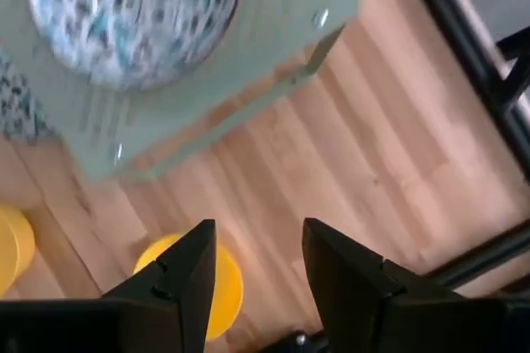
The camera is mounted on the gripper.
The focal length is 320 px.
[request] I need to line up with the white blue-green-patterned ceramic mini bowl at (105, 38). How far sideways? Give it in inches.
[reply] 3.1 inches to the left
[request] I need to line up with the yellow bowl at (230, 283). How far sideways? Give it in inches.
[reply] 0.5 inches to the left
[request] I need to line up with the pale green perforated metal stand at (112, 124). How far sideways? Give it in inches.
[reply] 3.8 inches to the left
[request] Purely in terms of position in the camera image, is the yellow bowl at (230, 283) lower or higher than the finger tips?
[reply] lower
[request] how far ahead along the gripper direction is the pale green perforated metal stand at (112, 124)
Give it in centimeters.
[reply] approximately 13.2 centimeters
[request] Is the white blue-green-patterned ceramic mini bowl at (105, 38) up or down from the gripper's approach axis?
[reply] up
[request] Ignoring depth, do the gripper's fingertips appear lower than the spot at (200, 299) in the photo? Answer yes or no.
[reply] no
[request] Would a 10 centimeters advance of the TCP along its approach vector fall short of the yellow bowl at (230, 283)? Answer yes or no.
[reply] yes
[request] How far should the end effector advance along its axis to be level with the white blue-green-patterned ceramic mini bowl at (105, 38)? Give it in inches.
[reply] approximately 3.5 inches
